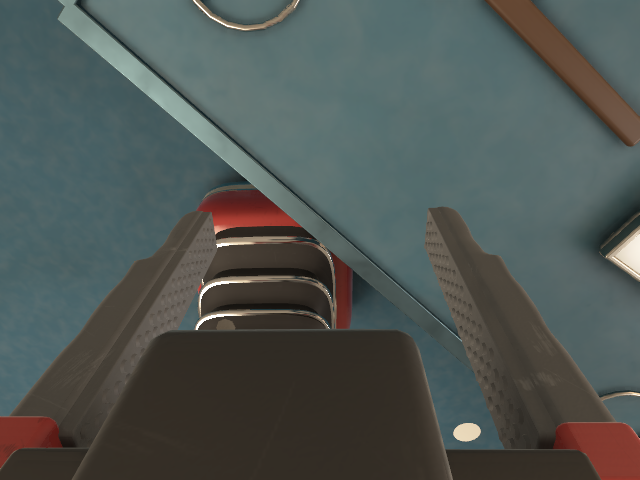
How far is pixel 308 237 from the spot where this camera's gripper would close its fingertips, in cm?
94.3

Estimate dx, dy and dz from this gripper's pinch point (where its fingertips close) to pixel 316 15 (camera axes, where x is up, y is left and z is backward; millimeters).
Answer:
(210, 3, -249)

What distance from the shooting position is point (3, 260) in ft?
4.847

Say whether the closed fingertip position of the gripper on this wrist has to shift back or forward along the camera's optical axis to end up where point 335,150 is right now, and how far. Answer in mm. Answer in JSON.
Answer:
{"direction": "forward", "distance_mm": 308}

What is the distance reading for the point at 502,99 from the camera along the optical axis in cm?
44.8

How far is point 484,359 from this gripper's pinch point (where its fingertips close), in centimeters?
8.3

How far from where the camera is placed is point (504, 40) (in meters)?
0.423

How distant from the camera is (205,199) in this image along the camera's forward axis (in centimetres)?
122.8

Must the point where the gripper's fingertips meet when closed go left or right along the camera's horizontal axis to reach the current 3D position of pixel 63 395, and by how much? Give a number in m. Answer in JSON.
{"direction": "left", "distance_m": 0.049}

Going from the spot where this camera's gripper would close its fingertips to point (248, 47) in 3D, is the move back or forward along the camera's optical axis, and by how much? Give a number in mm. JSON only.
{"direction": "forward", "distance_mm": 264}

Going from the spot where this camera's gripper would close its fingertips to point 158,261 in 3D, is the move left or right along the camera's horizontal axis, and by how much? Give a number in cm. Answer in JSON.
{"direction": "left", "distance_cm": 4.8}

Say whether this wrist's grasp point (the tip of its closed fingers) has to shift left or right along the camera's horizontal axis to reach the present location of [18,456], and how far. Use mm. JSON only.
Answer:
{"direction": "left", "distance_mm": 42}

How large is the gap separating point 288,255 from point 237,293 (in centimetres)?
15.7

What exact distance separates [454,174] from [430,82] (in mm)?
104

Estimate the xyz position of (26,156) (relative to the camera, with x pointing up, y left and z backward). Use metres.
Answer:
(0.250, 0.878, -1.306)

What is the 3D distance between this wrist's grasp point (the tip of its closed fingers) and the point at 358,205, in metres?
0.342

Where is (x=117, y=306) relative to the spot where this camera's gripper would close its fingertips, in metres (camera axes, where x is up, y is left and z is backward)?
(-0.021, 0.051, 0.058)

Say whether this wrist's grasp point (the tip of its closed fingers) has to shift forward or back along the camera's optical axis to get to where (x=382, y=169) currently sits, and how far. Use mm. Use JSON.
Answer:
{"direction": "forward", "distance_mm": 317}

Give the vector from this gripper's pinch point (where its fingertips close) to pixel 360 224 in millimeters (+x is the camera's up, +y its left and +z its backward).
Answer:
(14, -48, -348)

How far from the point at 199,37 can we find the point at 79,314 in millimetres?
1444
